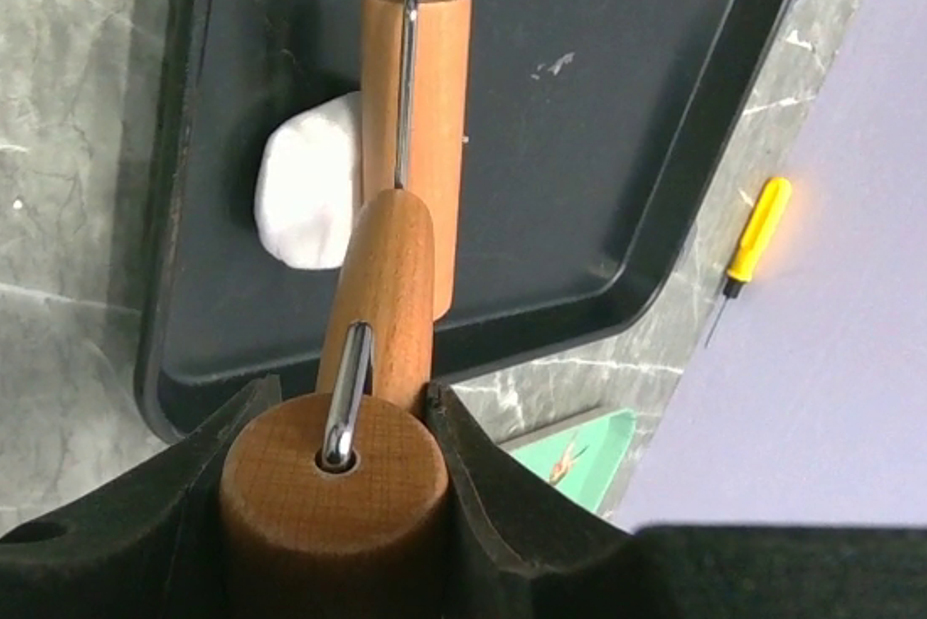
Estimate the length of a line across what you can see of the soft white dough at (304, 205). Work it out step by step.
Physical span ≈ 5.1 cm
Opposite edges: (295, 266), (319, 106)
Apparent span = √((319 − 295)² + (266 − 106)²) = 162 px
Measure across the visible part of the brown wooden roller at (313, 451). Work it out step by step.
Physical span ≈ 2.9 cm
Opposite edges: (229, 453), (438, 450)
Apparent span = √((438 − 229)² + (453 − 450)²) = 209 px
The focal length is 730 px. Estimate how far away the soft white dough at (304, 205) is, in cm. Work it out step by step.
Distance = focal length × physical span / apparent span = 730 × 5.1 / 162 = 23.0 cm
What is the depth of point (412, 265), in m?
0.156
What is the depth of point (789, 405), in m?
0.584
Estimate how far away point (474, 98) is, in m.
0.292
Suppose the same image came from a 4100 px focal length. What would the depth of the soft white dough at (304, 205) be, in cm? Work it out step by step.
Distance = focal length × physical span / apparent span = 4100 × 5.1 / 162 = 129.1 cm
